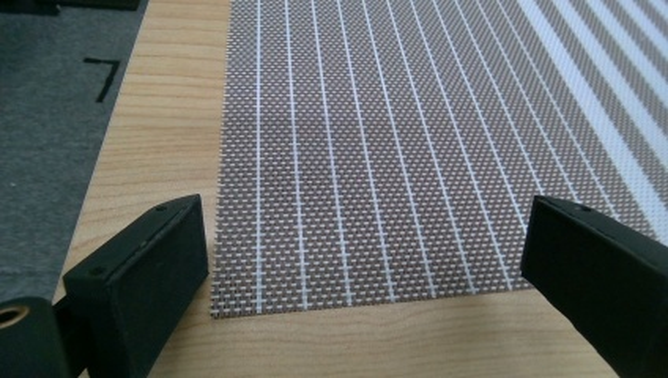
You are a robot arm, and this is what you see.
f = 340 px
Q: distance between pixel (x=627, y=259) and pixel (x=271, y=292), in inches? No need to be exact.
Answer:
3 in.
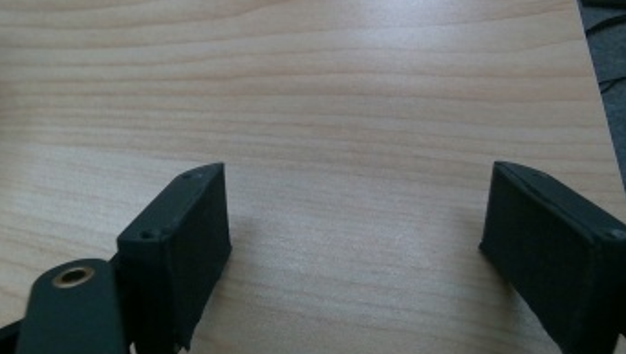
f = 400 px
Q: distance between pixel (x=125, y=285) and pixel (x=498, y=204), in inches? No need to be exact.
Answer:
3 in.
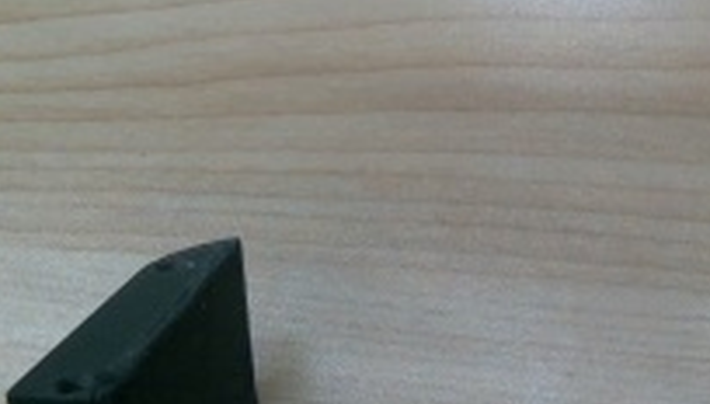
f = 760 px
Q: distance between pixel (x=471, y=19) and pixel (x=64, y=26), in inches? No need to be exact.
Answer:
3 in.
